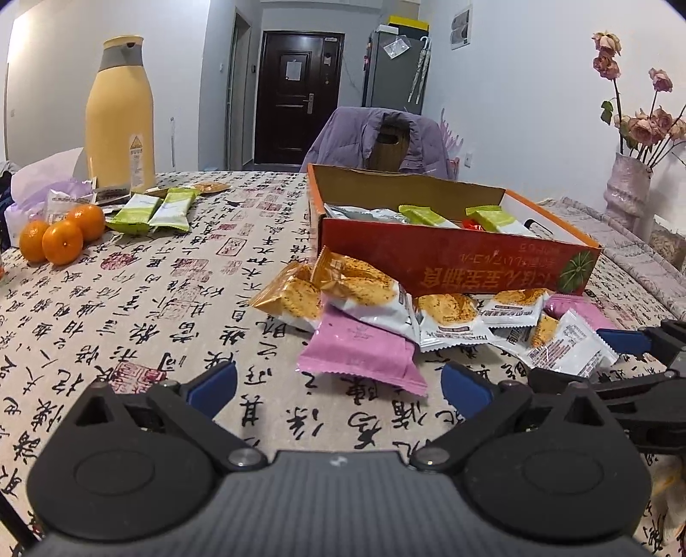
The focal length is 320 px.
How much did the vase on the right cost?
I can't tell what the vase cost from the photo.
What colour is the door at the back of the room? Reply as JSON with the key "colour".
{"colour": "dark brown"}
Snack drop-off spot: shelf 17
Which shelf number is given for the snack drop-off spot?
Shelf 17
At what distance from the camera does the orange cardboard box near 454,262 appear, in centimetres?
Looks like 25.9 centimeters.
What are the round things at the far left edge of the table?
Orange fruits
